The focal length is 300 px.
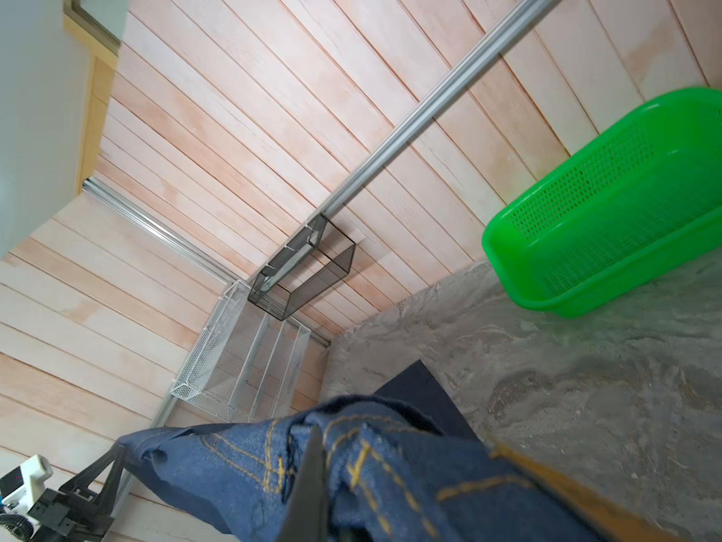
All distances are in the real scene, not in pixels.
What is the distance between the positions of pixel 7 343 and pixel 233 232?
0.57m

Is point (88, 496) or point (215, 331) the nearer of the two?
point (88, 496)

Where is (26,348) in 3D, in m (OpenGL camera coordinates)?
(-0.766, -0.168, -0.613)

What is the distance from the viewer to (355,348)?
102.3cm

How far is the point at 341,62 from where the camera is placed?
586mm

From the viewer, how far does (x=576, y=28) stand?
524 millimetres

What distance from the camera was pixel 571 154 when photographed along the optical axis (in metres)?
0.65

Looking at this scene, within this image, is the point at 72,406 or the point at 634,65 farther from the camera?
the point at 72,406

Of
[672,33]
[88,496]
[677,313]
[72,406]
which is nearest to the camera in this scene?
[88,496]

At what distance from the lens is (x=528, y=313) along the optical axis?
637mm

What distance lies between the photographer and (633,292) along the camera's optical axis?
0.53 meters

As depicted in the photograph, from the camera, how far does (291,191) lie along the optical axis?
793 mm

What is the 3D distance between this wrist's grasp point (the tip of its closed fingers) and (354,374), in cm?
88.9

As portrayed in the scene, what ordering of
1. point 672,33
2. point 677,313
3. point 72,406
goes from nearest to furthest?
point 677,313 → point 672,33 → point 72,406

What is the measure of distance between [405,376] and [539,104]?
60.7 centimetres

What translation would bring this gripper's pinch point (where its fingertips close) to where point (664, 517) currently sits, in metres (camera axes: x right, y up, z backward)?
(0.349, -0.208, -0.292)

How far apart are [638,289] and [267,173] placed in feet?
2.51

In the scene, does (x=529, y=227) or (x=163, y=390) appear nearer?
(x=529, y=227)

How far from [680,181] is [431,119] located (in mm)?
418

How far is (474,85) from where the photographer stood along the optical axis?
0.59 metres

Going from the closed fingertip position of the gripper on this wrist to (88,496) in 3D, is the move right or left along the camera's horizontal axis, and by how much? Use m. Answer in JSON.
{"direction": "left", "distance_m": 0.372}

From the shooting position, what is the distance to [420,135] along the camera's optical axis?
66.2cm

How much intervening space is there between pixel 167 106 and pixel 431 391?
2.883 feet

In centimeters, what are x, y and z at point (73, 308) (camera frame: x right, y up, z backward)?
(-73.9, -9.0, -70.0)

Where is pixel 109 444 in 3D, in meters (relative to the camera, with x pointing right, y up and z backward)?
(-0.592, -0.382, -0.655)

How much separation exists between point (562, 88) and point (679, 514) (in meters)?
0.59

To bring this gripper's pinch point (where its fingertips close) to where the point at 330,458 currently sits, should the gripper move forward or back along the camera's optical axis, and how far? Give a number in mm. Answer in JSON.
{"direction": "back", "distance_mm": 18}
